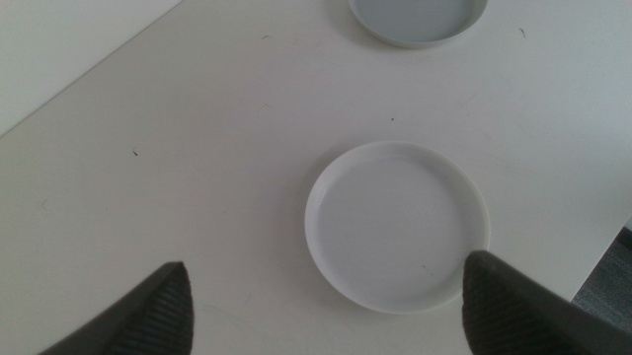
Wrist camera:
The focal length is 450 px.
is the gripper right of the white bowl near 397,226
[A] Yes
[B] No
[B]

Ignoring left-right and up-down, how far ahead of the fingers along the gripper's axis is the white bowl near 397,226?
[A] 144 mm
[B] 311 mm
[B]

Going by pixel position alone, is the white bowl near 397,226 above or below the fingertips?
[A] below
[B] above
[B]

